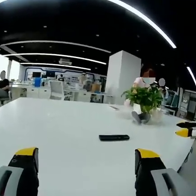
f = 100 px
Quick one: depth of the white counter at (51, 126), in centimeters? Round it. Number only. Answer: 42
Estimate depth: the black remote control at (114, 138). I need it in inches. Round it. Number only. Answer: 16
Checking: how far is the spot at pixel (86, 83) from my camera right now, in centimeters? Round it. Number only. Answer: 349
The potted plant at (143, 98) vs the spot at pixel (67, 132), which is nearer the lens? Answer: spot at pixel (67, 132)
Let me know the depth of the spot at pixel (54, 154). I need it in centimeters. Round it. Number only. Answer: 24
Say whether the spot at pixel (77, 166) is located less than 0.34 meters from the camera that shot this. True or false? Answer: True
